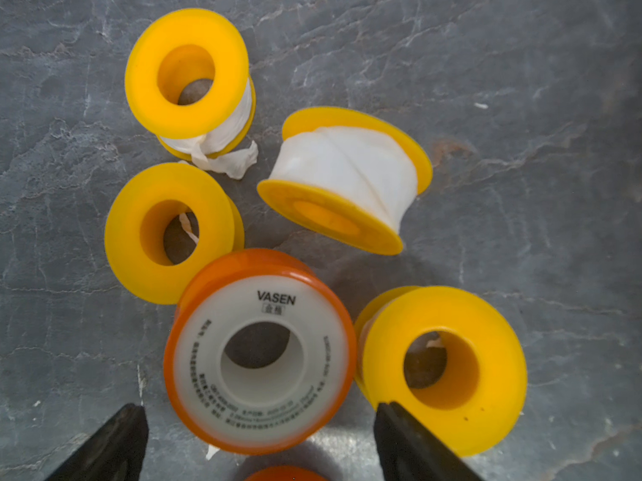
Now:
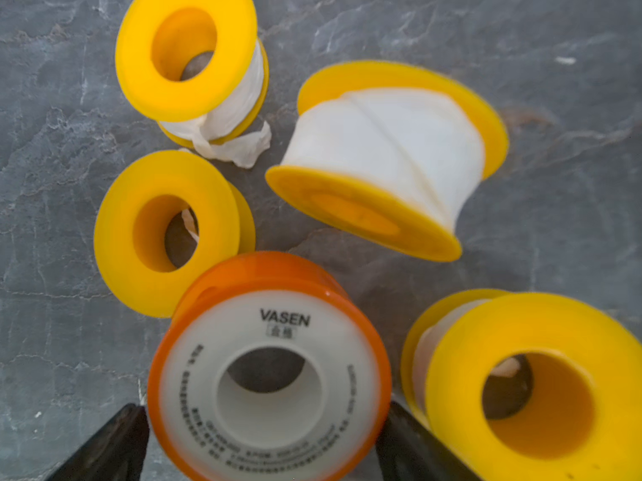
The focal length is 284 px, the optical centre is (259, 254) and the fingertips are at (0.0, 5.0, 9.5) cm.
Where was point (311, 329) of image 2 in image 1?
[296, 307]
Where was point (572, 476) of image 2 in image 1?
[467, 418]
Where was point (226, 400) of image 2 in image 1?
[226, 367]
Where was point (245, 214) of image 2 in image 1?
[237, 218]
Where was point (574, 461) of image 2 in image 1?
[468, 407]
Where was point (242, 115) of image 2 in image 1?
[233, 134]
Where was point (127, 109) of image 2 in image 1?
[128, 124]
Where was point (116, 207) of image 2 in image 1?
[124, 210]
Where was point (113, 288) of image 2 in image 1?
[122, 280]
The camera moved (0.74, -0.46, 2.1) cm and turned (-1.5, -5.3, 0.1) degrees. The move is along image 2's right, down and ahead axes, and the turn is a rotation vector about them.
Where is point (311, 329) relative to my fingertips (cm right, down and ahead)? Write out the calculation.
In image 1: (296, 307)
Lens distortion: small
Without the rotation = (296, 307) rotated by (1.5, 5.3, -0.1) degrees = (323, 300)
Shift in y = 300 - 329 = -29 px
Pixels from centre = 300 - 254 = 46 px
Depth = (focal length * move down - pixels from centre * move ahead) / shift = (284 * (-0.46) - 46 * 2.1) / (-29) = (-130.64 - 96.6) / (-29) = -227.24 / (-29) = 7.8 cm
Right of the camera = (x - centre x) * depth / focal length = (311 - 259) * 7.8 / 284 = 1.4 cm
Down from the camera = (y - centre y) * depth / focal length = (329 - 254) * 7.8 / 284 = 2.1 cm
From the fingertips = (right, down, depth) - fingertips = (1.4, 2.1, 7.8) - (0.0, 5.0, 9.5) = (1.4, -2.9, -1.7) cm
Is that point where the fingertips would close? no
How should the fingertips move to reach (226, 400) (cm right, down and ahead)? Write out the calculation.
In image 1: (226, 367)
Lens distortion: small
Without the rotation = (226, 367) rotated by (1.5, 5.3, -0.1) degrees = (253, 358)
Shift in y = 358 - 400 = -42 px
Pixels from centre = 358 - 254 = 104 px
Depth = (focal length * move down - pixels from centre * move ahead) / shift = (284 * (-0.46) - 104 * 2.1) / (-42) = (-130.64 - 218.4) / (-42) = -349.04 / (-42) = 8.3 cm
Right of the camera ≈ -1.0 cm
Down from the camera ≈ 4.0 cm
From the fingertips = (right, down, depth) - fingertips = (-1.0, 4.0, 8.3) - (0.0, 5.0, 9.5) = (-1.0, -1.0, -1.2) cm
Is that point where the fingertips would close? maybe
